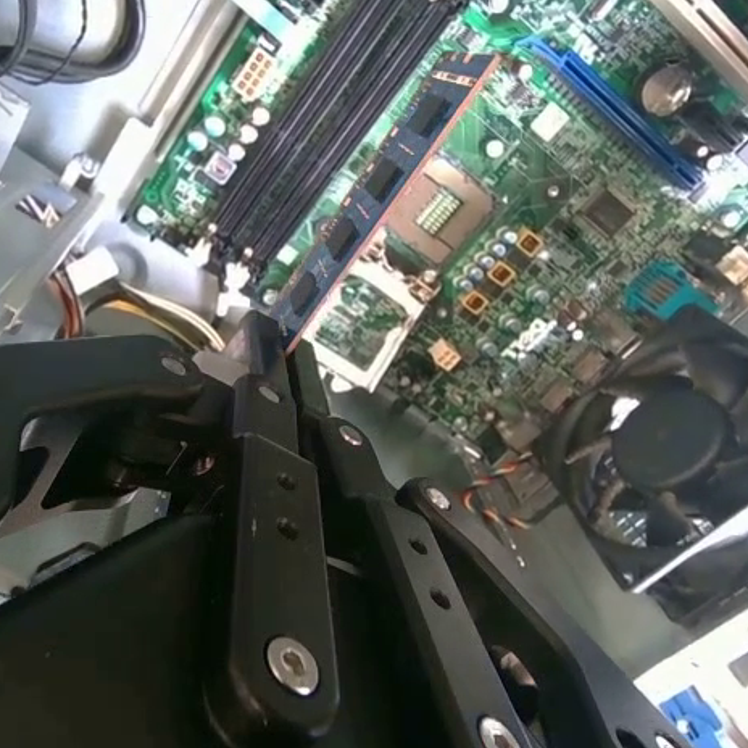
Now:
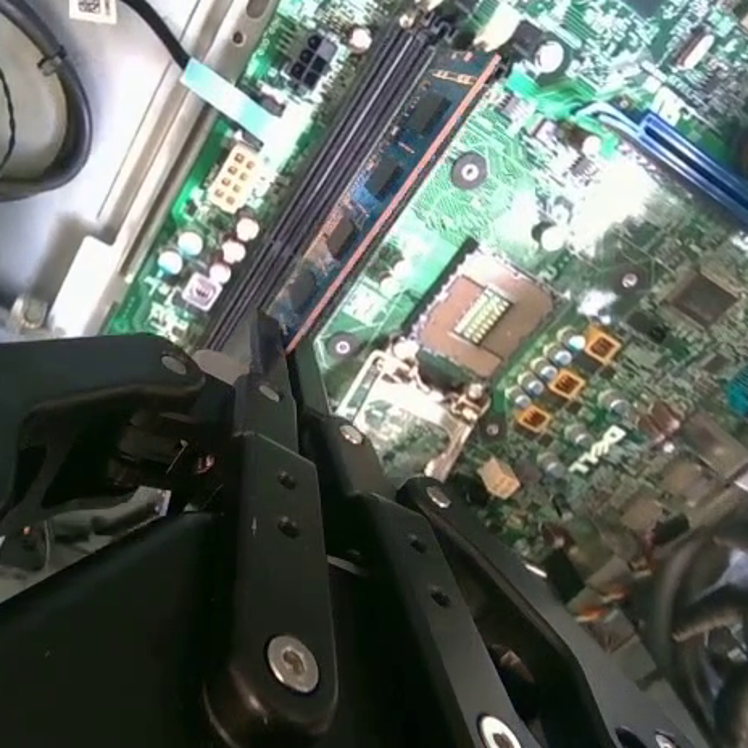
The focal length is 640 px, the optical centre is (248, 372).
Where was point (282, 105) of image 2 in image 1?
[296, 18]
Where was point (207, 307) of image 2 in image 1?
[223, 181]
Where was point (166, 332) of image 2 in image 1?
[187, 205]
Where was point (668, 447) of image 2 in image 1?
[578, 335]
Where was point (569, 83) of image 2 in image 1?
[513, 23]
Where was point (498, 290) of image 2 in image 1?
[452, 190]
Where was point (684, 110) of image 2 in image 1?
[597, 53]
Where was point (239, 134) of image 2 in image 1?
[261, 38]
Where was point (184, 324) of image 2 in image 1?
[202, 199]
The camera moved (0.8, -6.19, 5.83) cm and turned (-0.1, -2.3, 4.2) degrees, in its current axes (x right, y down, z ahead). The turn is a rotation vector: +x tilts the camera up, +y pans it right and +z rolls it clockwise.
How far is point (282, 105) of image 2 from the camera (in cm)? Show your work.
In image 1: (296, 18)
Lens distortion: small
With the camera's turn undone = (296, 18) rotated by (0.1, 2.3, -4.2) degrees = (296, 12)
Parallax in y = 12 - 105 = -93 px
Pixels from centre = 12 - 372 = -360 px
Depth = (focal length * move down - pixels from centre * move ahead) / parallax = (640 * (-6.19) - (-360) * 5.83) / (-93) = (-3961.6 - (-2098.8)) / (-93) = -1862.8 / (-93) = 20.0 cm
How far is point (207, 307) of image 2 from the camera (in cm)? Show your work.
In image 1: (223, 181)
Lens distortion: small
With the camera's turn undone = (223, 181) rotated by (0.1, 2.3, -4.2) degrees = (235, 181)
Parallax in y = 181 - 307 = -126 px
Pixels from centre = 181 - 372 = -191 px
Depth = (focal length * move down - pixels from centre * move ahead) / parallax = (640 * (-6.19) - (-191) * 5.83) / (-126) = (-3961.6 - (-1113.53)) / (-126) = -2848.07 / (-126) = 22.6 cm
